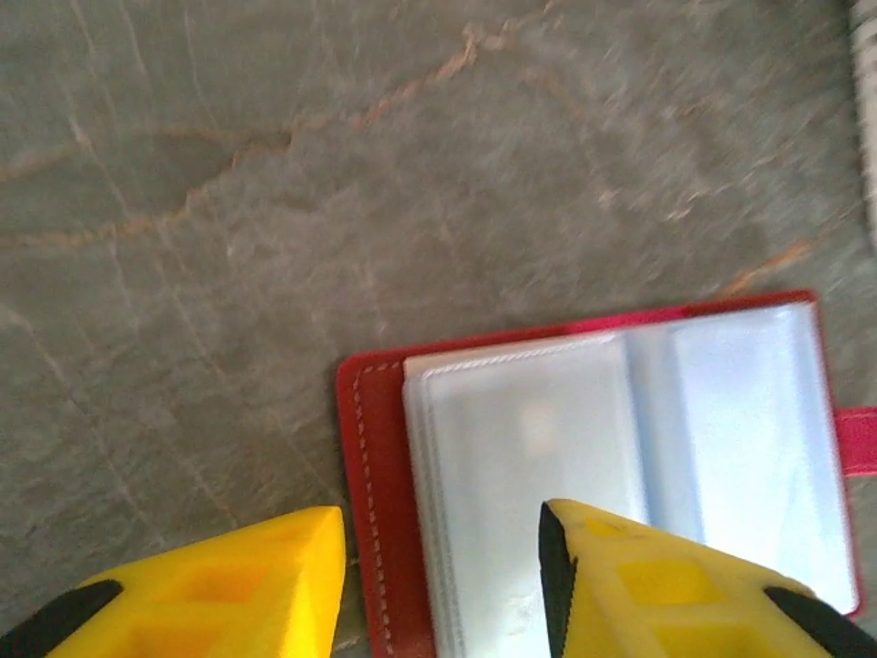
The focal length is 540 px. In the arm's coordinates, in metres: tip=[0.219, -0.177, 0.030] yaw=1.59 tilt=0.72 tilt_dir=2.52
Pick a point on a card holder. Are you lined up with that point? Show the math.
Card holder: at (367, 466)
Where the gripper would land, going straight down: (398, 510)
Error right in the picture ≈ -0.006 m
Error up in the picture ≈ 0.009 m
Picture right, in the arm's axes = (cos(yaw), sin(yaw)) = (cos(1.59), sin(1.59)) = (-0.019, 1.000)
Picture up, in the arm's axes = (-sin(yaw), cos(yaw)) = (-1.000, -0.019)
Move = error right × picture right + error up × picture up = -0.006 × (-0.019, 1.000) + 0.009 × (-1.000, -0.019) = (-0.009, -0.006) m
Target = tip + move = (0.219, -0.177) + (-0.009, -0.006) = (0.210, -0.183) m
Distance to move = √((-0.009)² + (-0.006)²) = 0.011 m
Lined up (within 0.02 m)? 0.011 < 0.02, so yes
